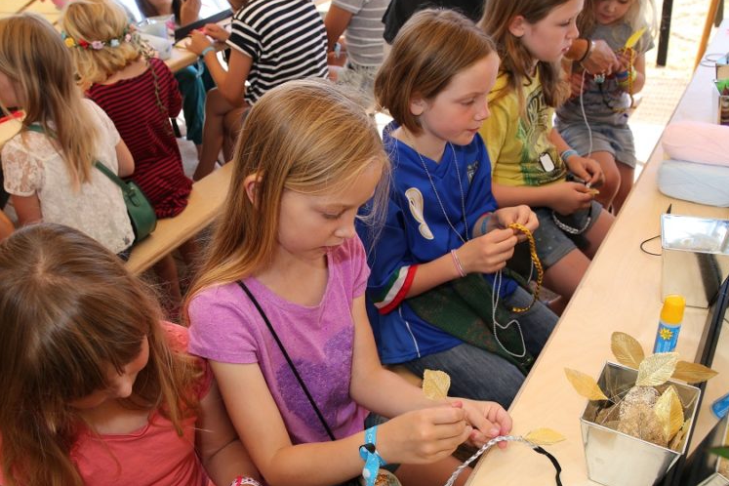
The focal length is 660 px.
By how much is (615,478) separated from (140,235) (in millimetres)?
1887

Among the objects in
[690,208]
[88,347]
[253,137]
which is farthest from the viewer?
[690,208]

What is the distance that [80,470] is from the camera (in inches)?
44.8

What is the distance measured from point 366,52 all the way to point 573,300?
217 centimetres

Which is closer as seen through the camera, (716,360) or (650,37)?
(716,360)

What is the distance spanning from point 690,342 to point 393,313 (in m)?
0.71

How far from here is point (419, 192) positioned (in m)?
1.76

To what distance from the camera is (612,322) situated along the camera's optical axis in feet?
4.62

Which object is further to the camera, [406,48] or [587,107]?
[587,107]

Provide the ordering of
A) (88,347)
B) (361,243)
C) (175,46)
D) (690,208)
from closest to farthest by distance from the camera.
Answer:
(88,347), (361,243), (690,208), (175,46)

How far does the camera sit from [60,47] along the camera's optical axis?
7.02 ft

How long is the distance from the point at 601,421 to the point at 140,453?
32.4 inches

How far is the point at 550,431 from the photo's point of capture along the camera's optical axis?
1.11 m

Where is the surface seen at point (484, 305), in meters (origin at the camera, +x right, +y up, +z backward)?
(0.32, -0.17, -1.76)

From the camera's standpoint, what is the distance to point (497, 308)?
5.82ft

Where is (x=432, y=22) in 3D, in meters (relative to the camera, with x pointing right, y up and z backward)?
(0.17, 0.57, -1.74)

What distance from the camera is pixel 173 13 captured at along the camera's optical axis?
11.3 ft

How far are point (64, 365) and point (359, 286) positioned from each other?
664 mm

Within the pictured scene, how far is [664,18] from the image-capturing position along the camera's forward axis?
4.94 m

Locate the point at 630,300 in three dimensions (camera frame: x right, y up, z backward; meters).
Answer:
(0.58, -0.13, -1.47)

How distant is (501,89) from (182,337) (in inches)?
50.3

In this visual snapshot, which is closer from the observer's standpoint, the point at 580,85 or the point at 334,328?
the point at 334,328

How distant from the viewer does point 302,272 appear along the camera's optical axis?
1357 millimetres
